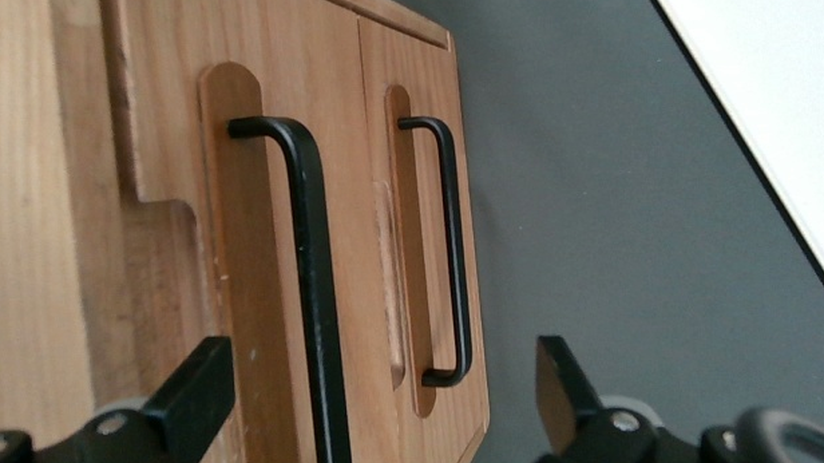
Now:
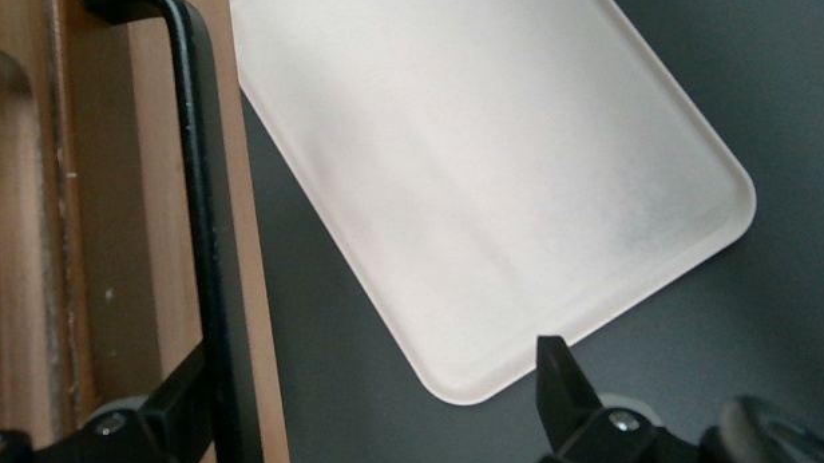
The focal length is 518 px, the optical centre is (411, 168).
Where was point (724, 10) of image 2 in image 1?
out of view
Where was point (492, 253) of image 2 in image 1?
out of view
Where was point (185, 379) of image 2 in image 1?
on the gripper
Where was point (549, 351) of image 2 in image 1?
on the gripper
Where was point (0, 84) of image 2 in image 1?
moved
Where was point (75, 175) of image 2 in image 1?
moved
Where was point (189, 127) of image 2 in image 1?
moved
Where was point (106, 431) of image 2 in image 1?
on the gripper
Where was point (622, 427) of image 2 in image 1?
on the gripper
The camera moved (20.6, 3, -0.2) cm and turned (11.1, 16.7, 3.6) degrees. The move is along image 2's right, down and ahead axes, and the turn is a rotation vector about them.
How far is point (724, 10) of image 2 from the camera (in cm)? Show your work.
Same point in image 1: out of view, so can't triangulate
Depth by eye ≈ 37.7 cm
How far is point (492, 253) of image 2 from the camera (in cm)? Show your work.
Same point in image 1: out of view, so can't triangulate
Depth by eye ≈ 38.5 cm
